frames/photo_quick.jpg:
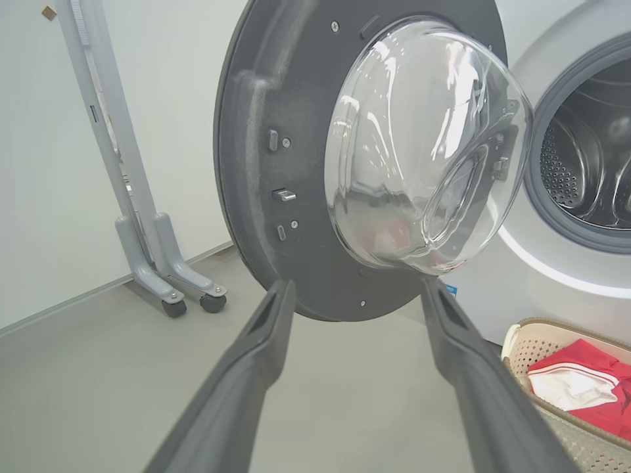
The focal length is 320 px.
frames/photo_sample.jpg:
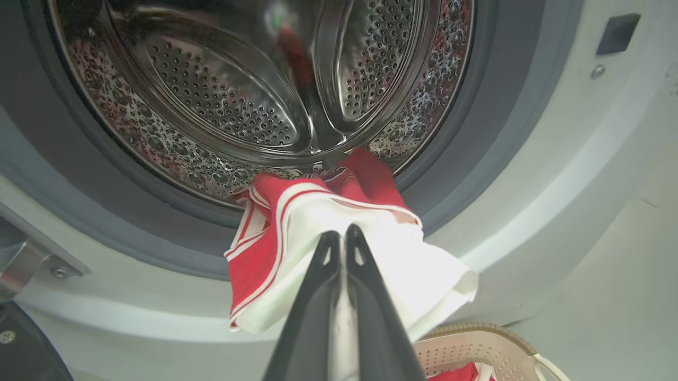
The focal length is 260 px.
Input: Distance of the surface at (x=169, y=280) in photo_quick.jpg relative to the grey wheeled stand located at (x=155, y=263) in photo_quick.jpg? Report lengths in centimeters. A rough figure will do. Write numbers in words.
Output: five centimetres
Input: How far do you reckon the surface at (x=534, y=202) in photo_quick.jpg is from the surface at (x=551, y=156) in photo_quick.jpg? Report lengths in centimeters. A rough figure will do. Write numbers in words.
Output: eight centimetres
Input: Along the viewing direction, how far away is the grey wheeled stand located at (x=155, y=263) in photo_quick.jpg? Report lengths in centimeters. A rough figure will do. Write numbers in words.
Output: seventy centimetres
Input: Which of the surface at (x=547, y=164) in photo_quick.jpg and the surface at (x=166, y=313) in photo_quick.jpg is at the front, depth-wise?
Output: the surface at (x=547, y=164) in photo_quick.jpg
